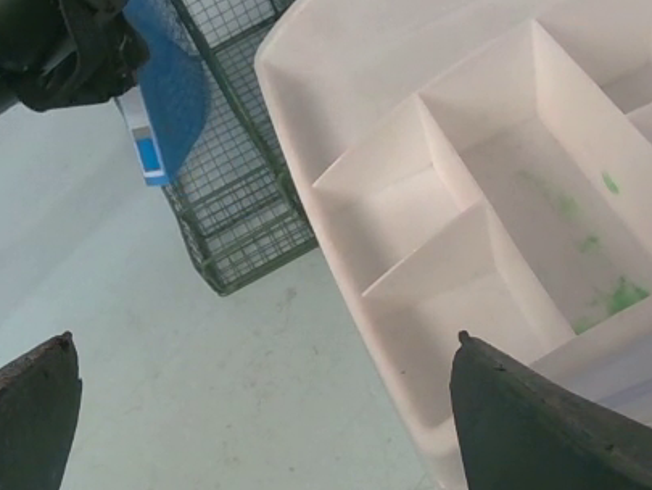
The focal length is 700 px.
Which one is farther, camera-wise: the spot at pixel (557, 319) or the spot at pixel (493, 334)?
the spot at pixel (493, 334)

Please estimate how far the spot at pixel (570, 240) lies from the spot at pixel (583, 182). (Unit: m)
0.027 meters

What distance separates the spot at pixel (557, 319) from the spot at pixel (383, 144)? (Unit: m)
0.116 meters

What's the distance to the spot at pixel (340, 174) from the camera position? (Unit: m)
0.304 meters

